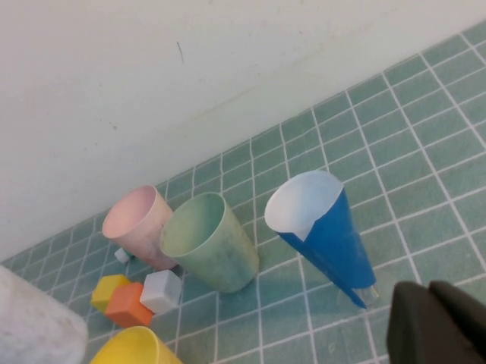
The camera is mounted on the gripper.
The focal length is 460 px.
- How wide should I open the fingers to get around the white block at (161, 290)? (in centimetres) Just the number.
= 4.1
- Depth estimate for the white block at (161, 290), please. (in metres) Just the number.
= 0.499
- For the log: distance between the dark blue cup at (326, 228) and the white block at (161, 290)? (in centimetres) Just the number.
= 24.9
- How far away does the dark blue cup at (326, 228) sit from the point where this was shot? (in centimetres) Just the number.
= 31.2
